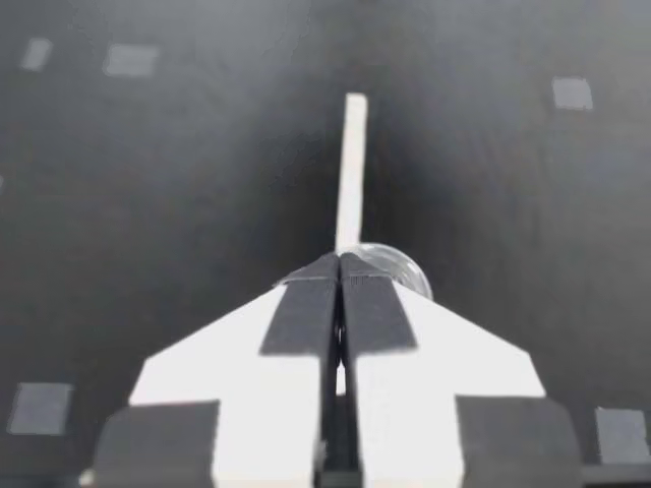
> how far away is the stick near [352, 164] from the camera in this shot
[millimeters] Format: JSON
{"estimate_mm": 288}
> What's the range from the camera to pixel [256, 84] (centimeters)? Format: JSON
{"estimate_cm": 30.6}
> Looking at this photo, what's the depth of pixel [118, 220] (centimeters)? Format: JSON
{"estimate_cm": 26.9}
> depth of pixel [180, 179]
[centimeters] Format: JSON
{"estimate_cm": 28.0}
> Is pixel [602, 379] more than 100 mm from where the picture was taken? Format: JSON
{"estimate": true}
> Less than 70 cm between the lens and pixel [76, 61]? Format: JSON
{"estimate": true}
